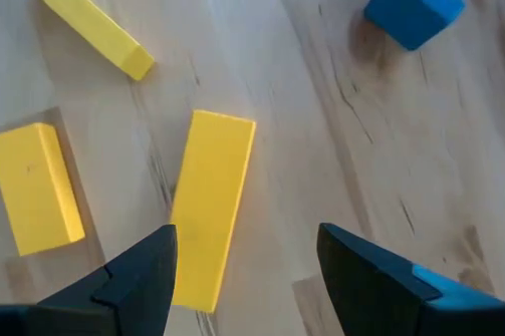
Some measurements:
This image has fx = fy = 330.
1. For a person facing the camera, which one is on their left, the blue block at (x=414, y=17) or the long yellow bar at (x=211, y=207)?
the blue block
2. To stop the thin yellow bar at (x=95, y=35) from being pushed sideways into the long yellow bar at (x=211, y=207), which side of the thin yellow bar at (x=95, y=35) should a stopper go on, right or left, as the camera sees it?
right
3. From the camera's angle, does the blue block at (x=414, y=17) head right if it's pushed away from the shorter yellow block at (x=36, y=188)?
yes
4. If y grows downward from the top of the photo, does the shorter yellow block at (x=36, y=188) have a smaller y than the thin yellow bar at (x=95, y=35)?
no
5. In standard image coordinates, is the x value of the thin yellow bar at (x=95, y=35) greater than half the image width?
no
